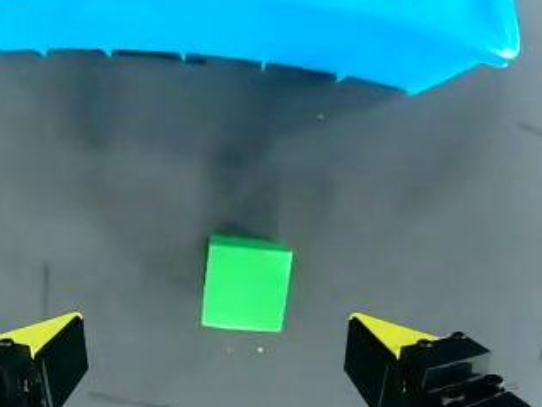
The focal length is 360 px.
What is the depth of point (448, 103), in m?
0.153
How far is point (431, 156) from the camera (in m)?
0.153
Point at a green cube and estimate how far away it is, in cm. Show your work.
Location: (245, 288)
Opposite edges: (241, 329), (252, 240)
Size in the image = sqrt((252 - 241)^2 + (329 - 240)^2) = 90 px
Actual size ≈ 3.2 cm
Depth = focal length * actual size / size in the image = 360 * 3.2 / 90 = 12.8 cm
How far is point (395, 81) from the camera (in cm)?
14.2
